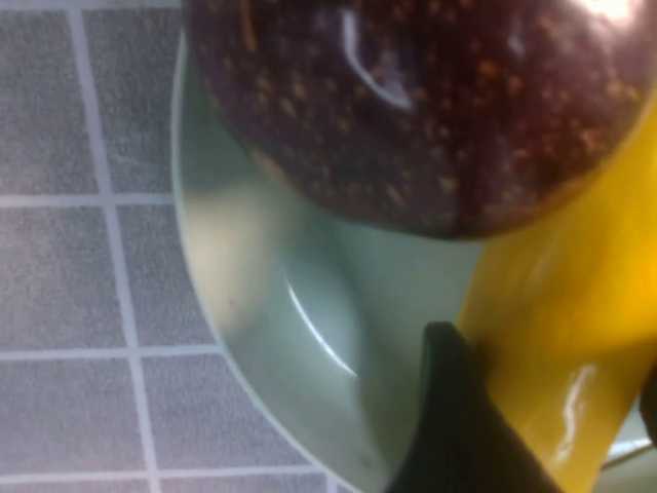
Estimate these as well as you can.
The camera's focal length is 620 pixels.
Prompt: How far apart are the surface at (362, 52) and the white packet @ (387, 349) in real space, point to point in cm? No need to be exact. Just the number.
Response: White packet not found

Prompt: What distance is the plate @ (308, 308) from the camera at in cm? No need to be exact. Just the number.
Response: 15

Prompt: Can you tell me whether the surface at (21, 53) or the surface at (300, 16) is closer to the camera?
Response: surface at (300, 16)

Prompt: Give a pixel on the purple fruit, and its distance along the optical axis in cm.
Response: (412, 91), 8 centimetres

